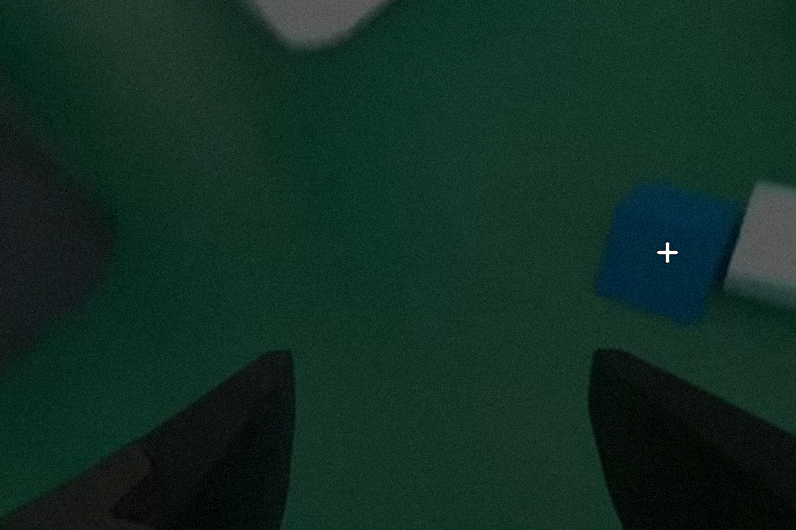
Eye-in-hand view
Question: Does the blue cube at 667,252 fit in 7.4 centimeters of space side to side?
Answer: yep

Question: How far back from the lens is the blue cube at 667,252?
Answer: around 19.8 centimeters

